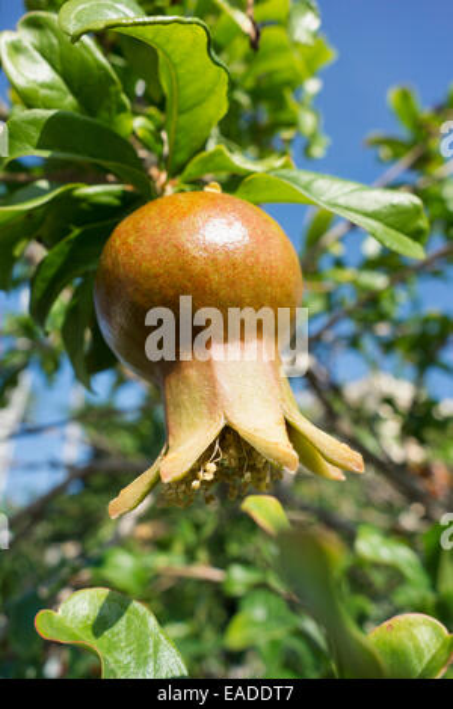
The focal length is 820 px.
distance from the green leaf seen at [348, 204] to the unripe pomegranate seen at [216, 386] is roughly fifty-three millimetres
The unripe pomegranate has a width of thirty-six millimetres.
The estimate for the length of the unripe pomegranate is sixty-one millimetres.
